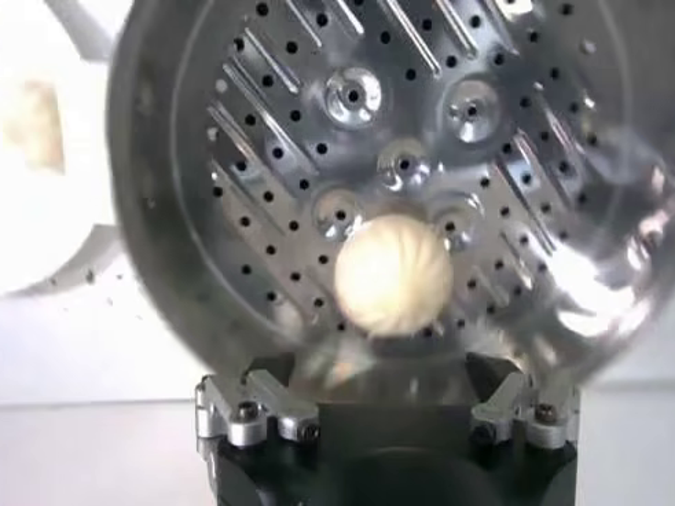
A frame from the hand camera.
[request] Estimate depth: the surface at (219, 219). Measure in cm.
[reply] 29.3 centimetres
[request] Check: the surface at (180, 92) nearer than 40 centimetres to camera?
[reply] Yes
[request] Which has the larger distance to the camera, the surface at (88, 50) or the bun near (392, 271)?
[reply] The surface at (88, 50)
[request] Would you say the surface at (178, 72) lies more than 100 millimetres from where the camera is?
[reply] Yes
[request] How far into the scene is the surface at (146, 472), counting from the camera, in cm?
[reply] 41.9 centimetres
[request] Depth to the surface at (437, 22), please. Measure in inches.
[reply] 10.4 inches
